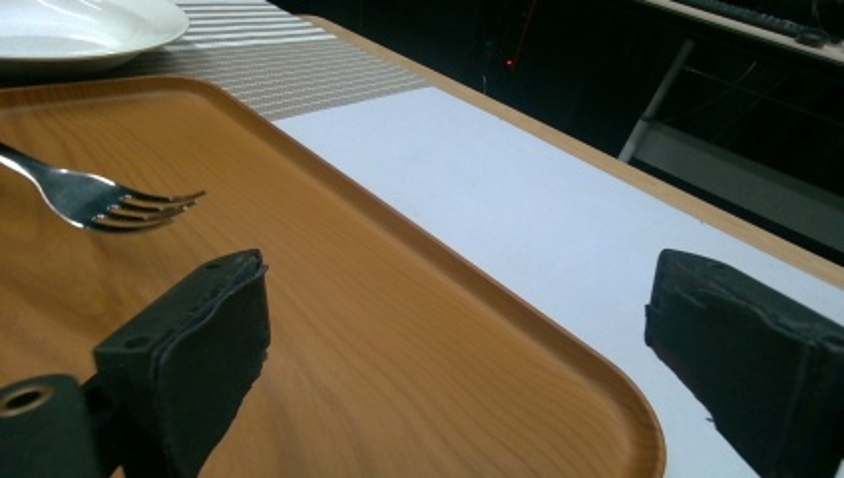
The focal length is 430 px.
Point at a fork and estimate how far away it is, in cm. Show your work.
Location: (98, 204)
Edge pixels: (88, 227), (99, 178)
Span in pixels = sqrt((99 - 88)**2 + (227 - 178)**2) = 50 px
True span ~ 2.2 cm
Depth = focal length * true span / span in pixels = 430 * 2.2 / 50 = 18.9 cm
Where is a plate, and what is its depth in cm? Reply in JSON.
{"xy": [66, 36], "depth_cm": 35.3}
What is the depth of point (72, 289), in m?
0.171
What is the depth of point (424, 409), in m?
0.165
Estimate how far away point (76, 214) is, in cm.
18.3
